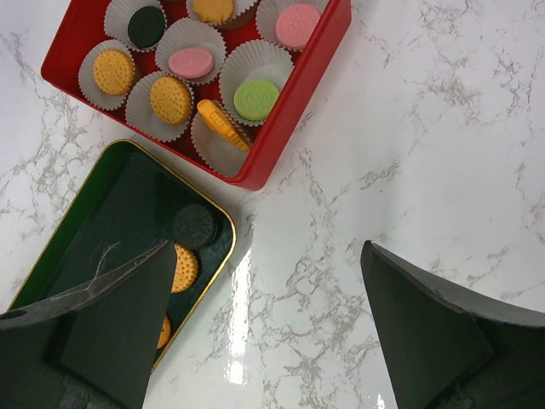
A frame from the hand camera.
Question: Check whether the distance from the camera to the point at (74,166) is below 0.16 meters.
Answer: Nope.

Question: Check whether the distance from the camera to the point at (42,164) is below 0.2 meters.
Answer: Nope.

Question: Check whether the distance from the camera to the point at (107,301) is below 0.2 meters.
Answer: Yep.

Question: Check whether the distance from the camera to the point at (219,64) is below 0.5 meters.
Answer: Yep.

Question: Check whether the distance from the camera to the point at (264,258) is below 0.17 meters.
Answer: Nope.

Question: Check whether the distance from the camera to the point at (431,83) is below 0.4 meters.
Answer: Yep.

